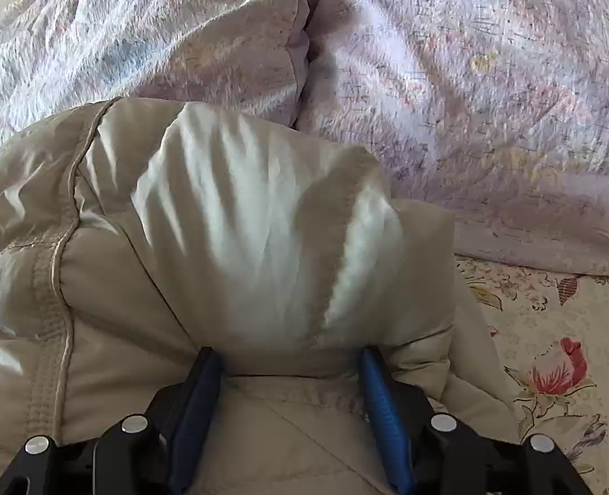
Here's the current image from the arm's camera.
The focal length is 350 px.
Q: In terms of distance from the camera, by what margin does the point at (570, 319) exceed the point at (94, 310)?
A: 3 in.
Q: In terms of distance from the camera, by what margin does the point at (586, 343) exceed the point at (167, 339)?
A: 2 in.
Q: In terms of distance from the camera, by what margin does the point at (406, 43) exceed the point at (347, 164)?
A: 4 in.
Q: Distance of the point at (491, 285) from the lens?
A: 8 in.
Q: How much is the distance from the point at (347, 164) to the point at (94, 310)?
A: 4 in.
